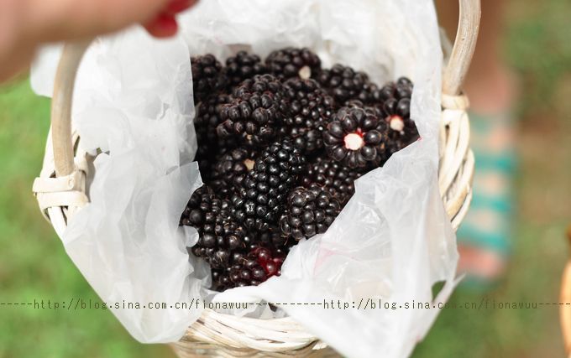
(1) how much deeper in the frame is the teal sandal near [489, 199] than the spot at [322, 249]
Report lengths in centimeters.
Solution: Roughly 32.0 centimeters farther from the camera.
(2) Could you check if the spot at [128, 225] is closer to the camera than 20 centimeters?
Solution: no
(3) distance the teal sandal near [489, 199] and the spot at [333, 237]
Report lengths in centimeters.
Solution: Just about 36.0 centimeters.
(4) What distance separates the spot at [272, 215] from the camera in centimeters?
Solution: 52.1 centimeters or so.
